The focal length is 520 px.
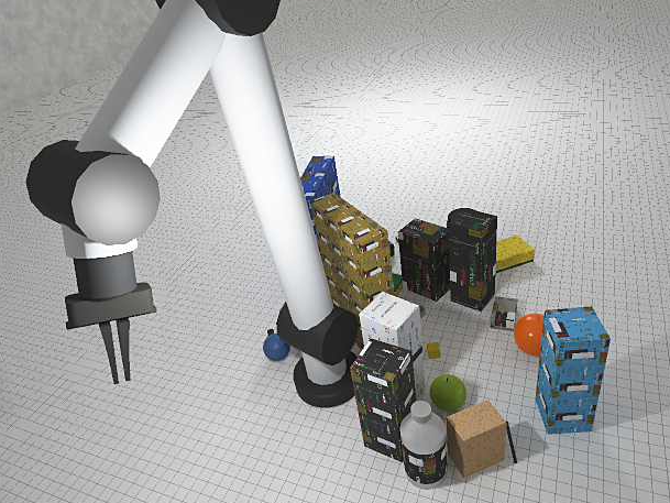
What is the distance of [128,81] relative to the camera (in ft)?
1.853

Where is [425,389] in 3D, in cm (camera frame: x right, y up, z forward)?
(16.9, -25.8, 98.3)

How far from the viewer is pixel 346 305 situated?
3.493 ft

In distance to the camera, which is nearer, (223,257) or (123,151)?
(123,151)

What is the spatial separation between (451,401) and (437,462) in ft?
0.445

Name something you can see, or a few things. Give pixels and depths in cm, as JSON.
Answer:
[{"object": "sponge", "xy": [513, 253], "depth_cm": 122.5}, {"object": "ball", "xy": [275, 348], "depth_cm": 106.3}, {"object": "box", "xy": [504, 314], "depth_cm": 107.7}]

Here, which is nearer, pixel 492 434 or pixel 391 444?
pixel 492 434

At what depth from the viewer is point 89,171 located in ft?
1.739

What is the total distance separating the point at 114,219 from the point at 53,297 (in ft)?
3.314

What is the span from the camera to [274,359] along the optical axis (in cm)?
107.3

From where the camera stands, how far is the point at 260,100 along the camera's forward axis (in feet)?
2.153

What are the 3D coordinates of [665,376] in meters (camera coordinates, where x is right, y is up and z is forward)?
(0.585, -0.222, 0.929)

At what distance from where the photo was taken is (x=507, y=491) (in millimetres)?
802

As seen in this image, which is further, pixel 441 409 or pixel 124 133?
pixel 441 409

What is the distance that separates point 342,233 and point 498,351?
0.399 metres

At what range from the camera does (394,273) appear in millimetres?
1244

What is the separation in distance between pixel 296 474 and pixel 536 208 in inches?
37.98

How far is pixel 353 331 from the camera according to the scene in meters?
0.947
